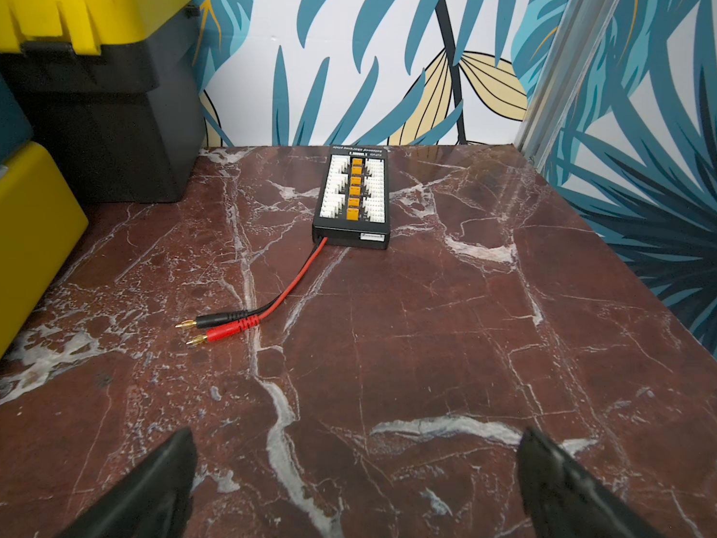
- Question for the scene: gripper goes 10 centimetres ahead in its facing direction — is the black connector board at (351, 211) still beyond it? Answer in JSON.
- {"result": true}
